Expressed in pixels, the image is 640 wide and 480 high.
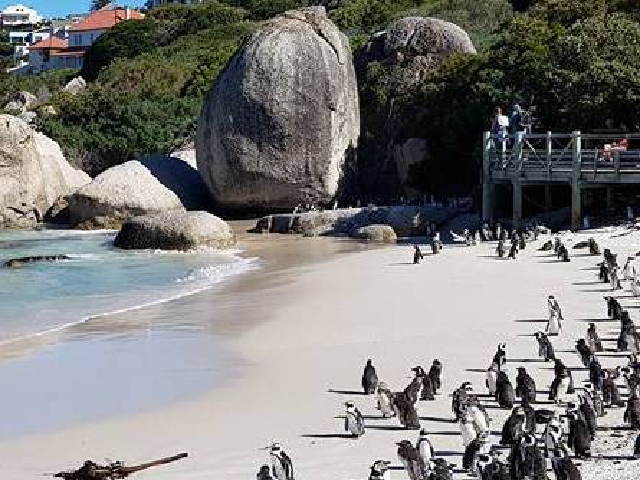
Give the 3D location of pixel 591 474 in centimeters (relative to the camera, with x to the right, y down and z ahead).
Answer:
(228, 198, 1107)

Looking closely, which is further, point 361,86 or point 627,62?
point 361,86

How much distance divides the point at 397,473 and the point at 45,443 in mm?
3765

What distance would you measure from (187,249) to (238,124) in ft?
18.5

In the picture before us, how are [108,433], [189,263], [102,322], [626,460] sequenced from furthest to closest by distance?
[189,263], [102,322], [108,433], [626,460]

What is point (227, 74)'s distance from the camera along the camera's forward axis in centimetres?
3620

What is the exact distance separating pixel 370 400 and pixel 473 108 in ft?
69.8

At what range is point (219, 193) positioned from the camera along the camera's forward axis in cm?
3642

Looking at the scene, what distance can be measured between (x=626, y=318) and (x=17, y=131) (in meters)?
28.8

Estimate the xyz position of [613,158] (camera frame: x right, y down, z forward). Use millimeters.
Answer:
(6260, -1727, 28460)

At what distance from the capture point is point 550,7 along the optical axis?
126 feet

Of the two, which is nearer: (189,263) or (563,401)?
(563,401)

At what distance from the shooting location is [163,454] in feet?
41.0

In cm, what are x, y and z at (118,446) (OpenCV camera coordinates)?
(-202, 207, 1291)

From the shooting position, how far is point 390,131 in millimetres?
38156

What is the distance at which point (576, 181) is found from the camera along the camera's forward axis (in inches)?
1132

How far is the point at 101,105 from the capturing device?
50460 mm

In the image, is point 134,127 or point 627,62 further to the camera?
point 134,127

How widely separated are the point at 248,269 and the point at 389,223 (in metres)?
6.43

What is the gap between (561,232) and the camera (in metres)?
28.9

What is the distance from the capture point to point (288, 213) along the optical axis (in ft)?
117

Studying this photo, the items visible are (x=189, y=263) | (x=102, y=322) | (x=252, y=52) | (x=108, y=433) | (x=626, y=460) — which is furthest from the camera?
(x=252, y=52)

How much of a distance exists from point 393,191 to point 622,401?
79.3ft
